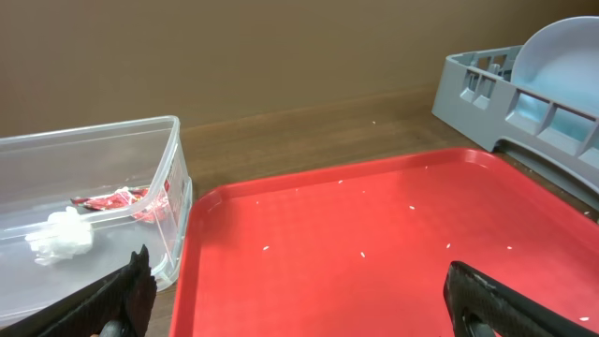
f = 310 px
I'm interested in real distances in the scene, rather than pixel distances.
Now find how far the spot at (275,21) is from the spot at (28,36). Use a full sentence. A straight line from the spot at (28,36) to the spot at (275,21) would be 38.5 cm long.
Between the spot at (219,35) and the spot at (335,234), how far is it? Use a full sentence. Between the spot at (335,234) and the spot at (219,35), the distance is 41.0 cm.
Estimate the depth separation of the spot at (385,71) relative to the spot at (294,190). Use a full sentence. The spot at (385,71) is farther from the camera than the spot at (294,190) by 25.9 cm.
